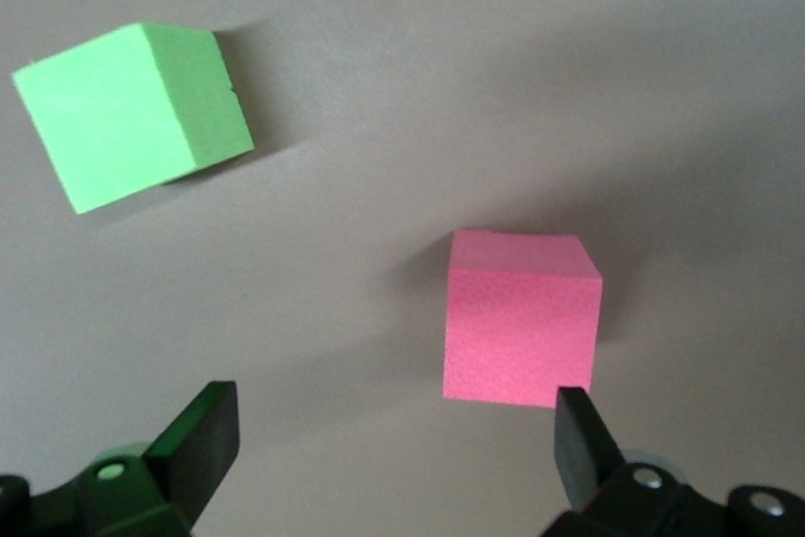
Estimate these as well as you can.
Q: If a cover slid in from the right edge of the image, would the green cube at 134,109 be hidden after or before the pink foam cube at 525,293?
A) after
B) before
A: A)
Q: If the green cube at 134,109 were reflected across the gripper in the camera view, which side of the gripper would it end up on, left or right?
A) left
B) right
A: B)
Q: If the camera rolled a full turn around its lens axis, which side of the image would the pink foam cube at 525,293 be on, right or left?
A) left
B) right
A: B)
